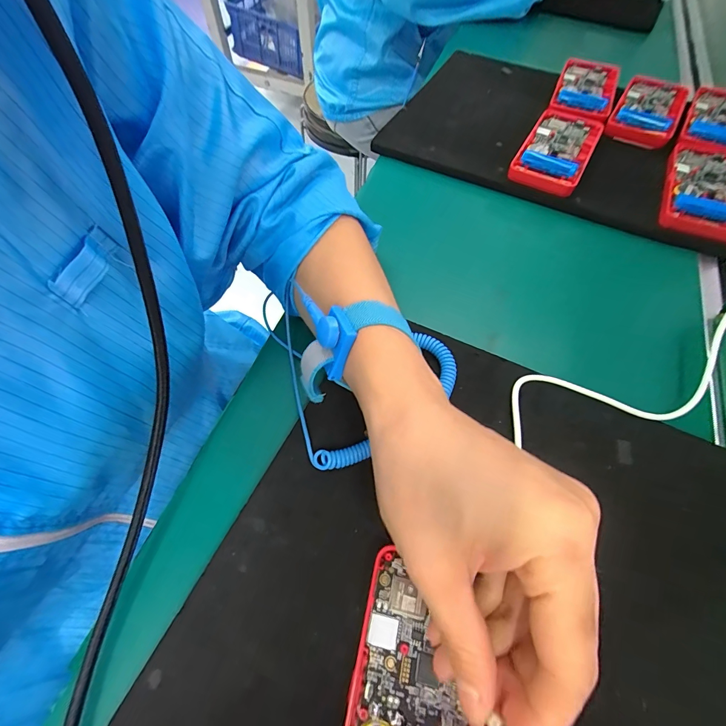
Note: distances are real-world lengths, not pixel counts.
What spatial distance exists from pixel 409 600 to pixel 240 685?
0.086 m

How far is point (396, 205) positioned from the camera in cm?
42.0

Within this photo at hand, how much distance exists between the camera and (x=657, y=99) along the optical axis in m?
0.410

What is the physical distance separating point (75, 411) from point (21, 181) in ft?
0.292

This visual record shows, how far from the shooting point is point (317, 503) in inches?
8.25

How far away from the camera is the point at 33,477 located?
148 mm

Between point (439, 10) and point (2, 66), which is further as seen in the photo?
point (439, 10)

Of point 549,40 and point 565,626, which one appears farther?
point 549,40

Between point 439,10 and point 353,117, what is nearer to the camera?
point 439,10

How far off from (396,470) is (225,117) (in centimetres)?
19.9

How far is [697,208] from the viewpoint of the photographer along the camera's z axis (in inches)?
12.26

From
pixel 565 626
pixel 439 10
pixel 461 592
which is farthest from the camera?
pixel 439 10

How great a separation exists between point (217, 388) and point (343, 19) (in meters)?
0.717

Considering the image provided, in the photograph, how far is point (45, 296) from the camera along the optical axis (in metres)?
0.139

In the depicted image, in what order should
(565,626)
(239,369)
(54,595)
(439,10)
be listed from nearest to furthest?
(565,626) → (54,595) → (239,369) → (439,10)

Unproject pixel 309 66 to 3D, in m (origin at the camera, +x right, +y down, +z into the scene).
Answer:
(-0.226, -1.246, 1.535)

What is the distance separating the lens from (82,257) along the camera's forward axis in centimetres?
15.1

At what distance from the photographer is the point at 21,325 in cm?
13.3

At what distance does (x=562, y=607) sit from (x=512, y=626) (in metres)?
0.049

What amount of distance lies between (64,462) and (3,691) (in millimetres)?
161

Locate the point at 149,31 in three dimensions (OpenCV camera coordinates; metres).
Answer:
(-0.087, -0.135, 0.149)

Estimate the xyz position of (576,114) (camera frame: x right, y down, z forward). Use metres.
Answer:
(0.227, -0.263, 0.387)

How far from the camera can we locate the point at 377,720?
15.5 centimetres
